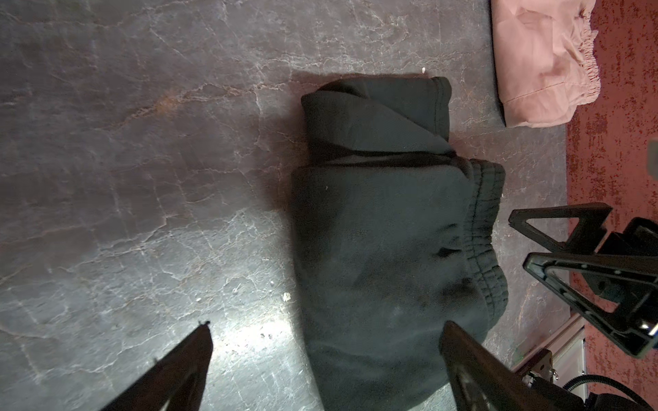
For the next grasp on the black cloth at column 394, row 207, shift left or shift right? right
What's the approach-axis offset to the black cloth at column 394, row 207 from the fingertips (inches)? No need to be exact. Roughly 4 in.
